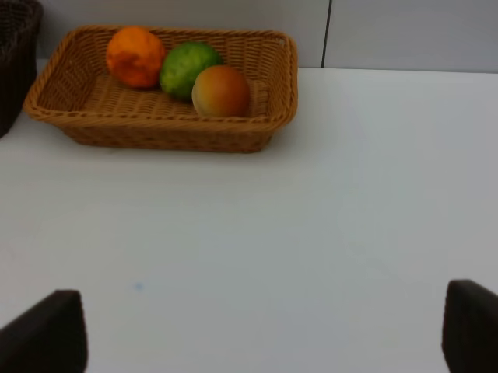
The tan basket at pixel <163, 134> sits 16.7 in from the gripper's fingertips.
